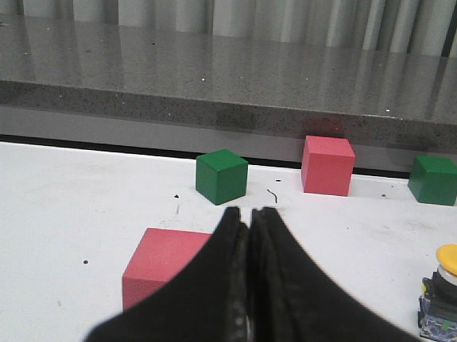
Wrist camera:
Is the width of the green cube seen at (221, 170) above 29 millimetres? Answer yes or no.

yes

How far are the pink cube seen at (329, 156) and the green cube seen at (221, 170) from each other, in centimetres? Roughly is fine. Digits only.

14

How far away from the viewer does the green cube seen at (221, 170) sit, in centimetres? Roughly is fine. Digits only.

46

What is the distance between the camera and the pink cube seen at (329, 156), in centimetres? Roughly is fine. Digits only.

50

